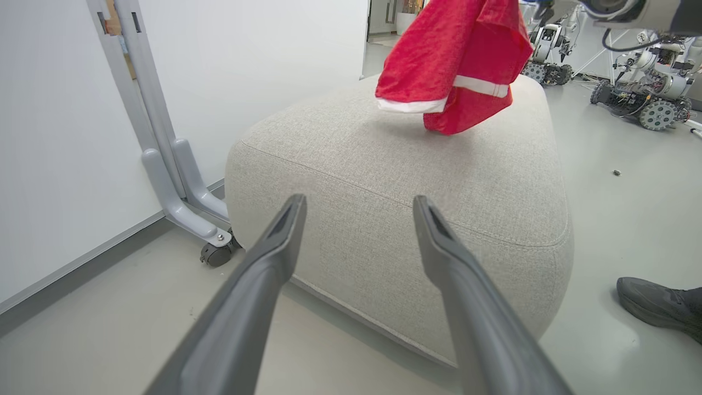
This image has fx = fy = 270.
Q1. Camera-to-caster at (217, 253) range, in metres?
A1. 0.607 m

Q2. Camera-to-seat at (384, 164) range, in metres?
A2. 0.373 m

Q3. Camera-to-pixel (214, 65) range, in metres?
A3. 0.649 m

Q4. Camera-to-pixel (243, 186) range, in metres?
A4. 0.443 m

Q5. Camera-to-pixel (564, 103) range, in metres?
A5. 2.056 m

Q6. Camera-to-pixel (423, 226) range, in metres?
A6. 0.093 m

